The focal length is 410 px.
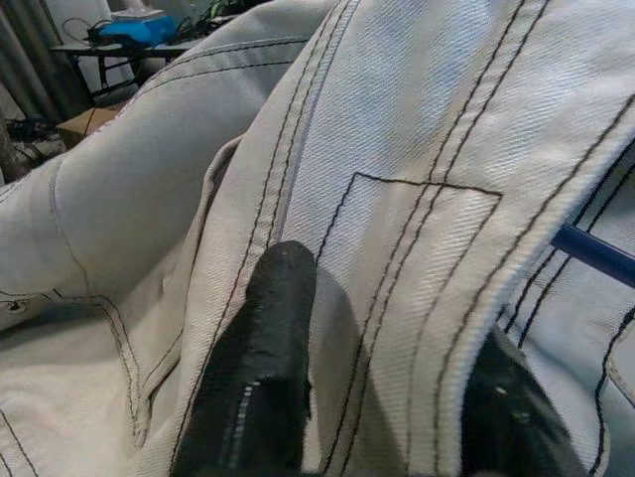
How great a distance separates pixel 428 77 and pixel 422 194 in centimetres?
3.3

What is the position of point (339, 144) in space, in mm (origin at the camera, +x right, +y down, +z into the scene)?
(5, -26, 108)

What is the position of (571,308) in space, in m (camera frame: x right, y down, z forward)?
(0.068, 0.018, 0.107)

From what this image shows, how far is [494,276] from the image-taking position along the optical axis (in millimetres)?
61

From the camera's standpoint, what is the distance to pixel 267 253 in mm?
96

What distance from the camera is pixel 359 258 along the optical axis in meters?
0.100

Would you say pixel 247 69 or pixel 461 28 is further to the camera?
pixel 247 69

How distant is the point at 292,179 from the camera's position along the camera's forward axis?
110mm

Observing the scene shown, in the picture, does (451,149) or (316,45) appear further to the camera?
(316,45)

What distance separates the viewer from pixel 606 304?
10.5 cm

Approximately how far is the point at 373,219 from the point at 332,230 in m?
0.011

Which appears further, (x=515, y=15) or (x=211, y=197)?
(x=211, y=197)

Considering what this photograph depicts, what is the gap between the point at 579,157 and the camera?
0.062 m

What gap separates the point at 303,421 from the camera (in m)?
0.062

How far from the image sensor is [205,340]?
0.105 m

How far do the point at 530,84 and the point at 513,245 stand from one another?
0.116 ft

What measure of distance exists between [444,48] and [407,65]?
0.011 m

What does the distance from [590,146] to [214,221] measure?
0.315 feet

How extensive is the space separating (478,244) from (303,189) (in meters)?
0.055

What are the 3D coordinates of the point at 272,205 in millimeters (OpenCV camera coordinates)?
(-13, -10, 111)

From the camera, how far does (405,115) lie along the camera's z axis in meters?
0.100
